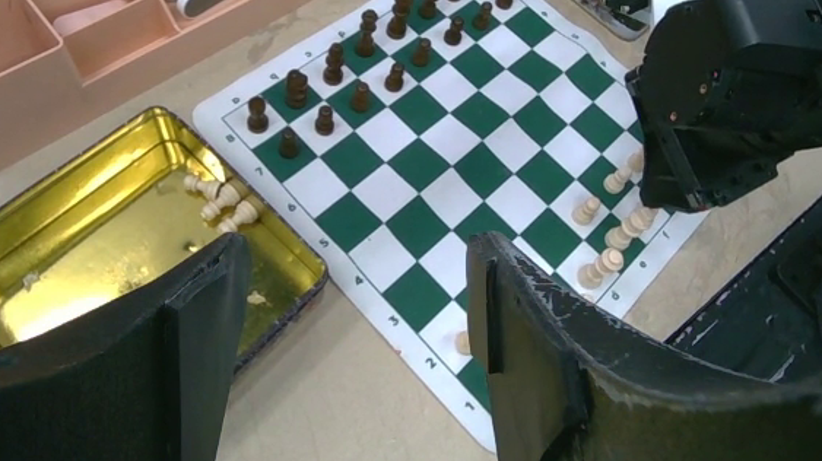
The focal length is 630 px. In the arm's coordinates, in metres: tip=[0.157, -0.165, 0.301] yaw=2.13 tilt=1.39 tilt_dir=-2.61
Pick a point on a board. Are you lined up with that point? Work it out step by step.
Board: pixel (478, 152)
Spot straight below the gripper: (326, 424)
Offset right in the image: about 0.110 m
Offset up in the image: about 0.202 m
Image right, in the arm's axes = (cos(yaw), sin(yaw)) = (cos(2.13), sin(2.13)) = (-0.531, 0.848)
Image up, in the arm's axes = (-sin(yaw), cos(yaw)) = (-0.848, -0.531)
Move = offset right * image right + offset up * image up = 0.110 * (-0.531, 0.848) + 0.202 * (-0.848, -0.531) = (-0.230, -0.014) m
New position = tip + move = (0.157, -0.165) + (-0.230, -0.014) = (-0.073, -0.179) m
Length of the move = sqrt((-0.230)^2 + (-0.014)^2) = 0.230 m
Lined up (within 0.02 m)? 0.230 >= 0.02, so no
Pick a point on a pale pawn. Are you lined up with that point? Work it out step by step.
Pale pawn: pixel (584, 213)
Spot straight below the gripper: (326, 424)
Offset right in the image: about 0.190 m
Offset up in the image: about 0.151 m
Image right, in the arm's axes = (cos(yaw), sin(yaw)) = (cos(2.13), sin(2.13)) = (-0.531, 0.848)
Image up, in the arm's axes = (-sin(yaw), cos(yaw)) = (-0.848, -0.531)
Move = offset right * image right + offset up * image up = 0.190 * (-0.531, 0.848) + 0.151 * (-0.848, -0.531) = (-0.229, 0.081) m
New position = tip + move = (0.157, -0.165) + (-0.229, 0.081) = (-0.072, -0.084) m
Length of the move = sqrt((-0.229)^2 + 0.081^2) = 0.243 m
Lined up (within 0.02 m)? 0.243 >= 0.02, so no
